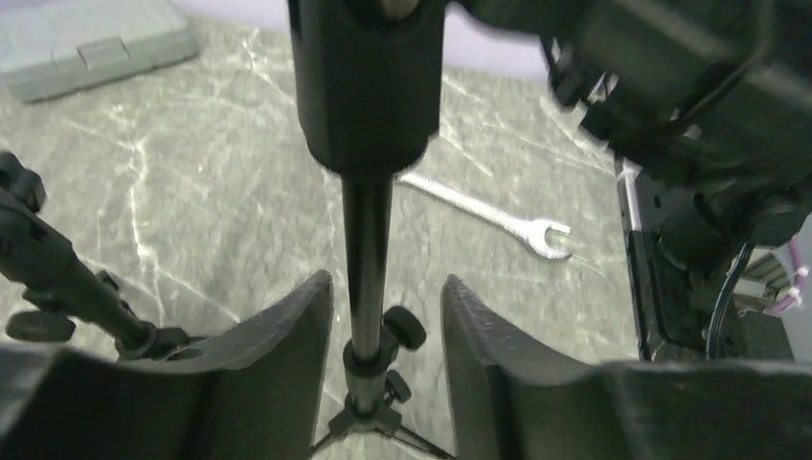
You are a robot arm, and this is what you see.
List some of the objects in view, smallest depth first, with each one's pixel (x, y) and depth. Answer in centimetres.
silver wrench: [533, 233]; 39.9 cm
gray plastic case: [52, 50]; 43.6 cm

